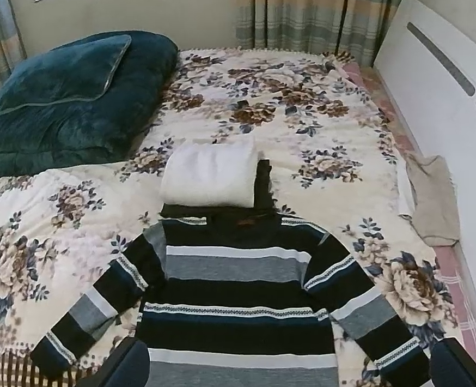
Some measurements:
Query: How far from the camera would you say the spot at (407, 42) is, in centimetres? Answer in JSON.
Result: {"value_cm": 127.4}
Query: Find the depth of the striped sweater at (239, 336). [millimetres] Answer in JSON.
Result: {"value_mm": 651}
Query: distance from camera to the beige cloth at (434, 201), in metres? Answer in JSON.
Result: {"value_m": 0.863}
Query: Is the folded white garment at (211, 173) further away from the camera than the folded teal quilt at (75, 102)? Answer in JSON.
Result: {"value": false}
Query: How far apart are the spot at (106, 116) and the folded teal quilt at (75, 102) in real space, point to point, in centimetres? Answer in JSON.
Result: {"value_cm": 19.4}
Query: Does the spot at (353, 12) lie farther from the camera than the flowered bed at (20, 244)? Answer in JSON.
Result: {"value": true}
